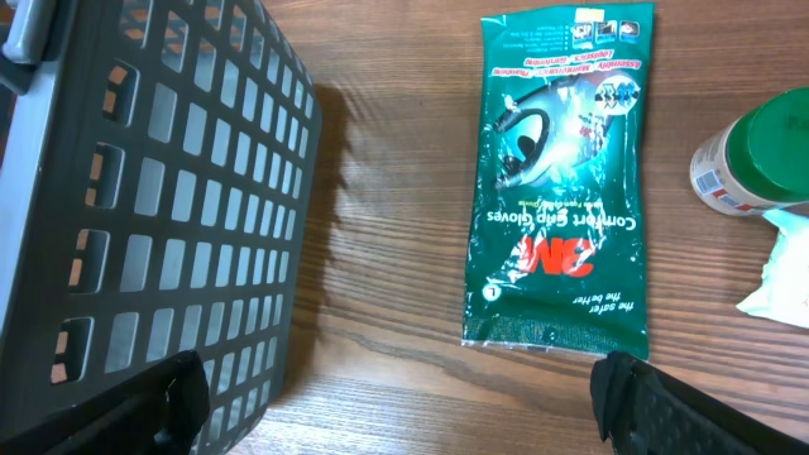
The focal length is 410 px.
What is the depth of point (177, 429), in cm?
8.4
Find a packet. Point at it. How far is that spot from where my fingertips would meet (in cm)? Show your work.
Where the fingertips would meet: pixel (401, 373), depth ≈ 9.5 cm
Packet: pixel (558, 250), depth ≈ 33.1 cm
Forward = object depth − fingertip depth = 33.1 − 9.5 = 23.6 cm
Right of the fingertips ≈ 12.4 cm
Down from the fingertips ≈ -1.6 cm
Straight-line distance = √(forward² + right² + down²) = √(23.6² + 12.4² + (-1.6)²) = 26.7 cm
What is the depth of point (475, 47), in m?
0.386
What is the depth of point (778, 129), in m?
0.243
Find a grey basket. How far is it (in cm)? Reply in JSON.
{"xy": [158, 162], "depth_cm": 19.5}
